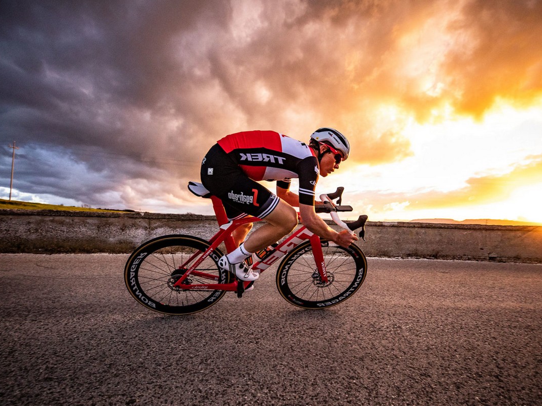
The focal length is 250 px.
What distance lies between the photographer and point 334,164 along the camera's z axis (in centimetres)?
270

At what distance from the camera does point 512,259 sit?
5.98 meters

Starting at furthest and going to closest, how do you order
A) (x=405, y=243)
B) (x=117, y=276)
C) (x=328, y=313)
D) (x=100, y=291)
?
(x=405, y=243)
(x=117, y=276)
(x=100, y=291)
(x=328, y=313)

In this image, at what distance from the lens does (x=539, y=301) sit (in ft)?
9.94

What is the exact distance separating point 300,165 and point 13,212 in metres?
6.24

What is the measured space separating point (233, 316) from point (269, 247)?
0.75 metres

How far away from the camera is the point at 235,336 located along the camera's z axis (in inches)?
79.1

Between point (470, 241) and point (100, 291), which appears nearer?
point (100, 291)

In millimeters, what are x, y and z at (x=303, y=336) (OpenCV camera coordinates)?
(267, 1090, 2032)

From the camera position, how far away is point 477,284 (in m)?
3.71

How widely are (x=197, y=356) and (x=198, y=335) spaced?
1.03 feet

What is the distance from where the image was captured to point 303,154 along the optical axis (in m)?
2.37

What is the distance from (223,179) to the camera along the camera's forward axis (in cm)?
233

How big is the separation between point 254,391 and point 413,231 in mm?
5882

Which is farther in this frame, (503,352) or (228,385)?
(503,352)

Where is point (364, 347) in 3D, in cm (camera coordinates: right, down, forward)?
(71, 109, 187)

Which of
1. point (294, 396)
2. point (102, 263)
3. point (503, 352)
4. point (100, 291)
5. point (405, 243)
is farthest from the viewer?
point (405, 243)

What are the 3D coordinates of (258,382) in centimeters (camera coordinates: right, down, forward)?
(-7, 106, 147)

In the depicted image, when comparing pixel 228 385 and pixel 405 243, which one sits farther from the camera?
pixel 405 243

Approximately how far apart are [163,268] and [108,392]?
8.22ft

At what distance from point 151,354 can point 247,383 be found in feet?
2.47

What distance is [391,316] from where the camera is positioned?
7.97ft

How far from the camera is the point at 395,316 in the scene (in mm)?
2431
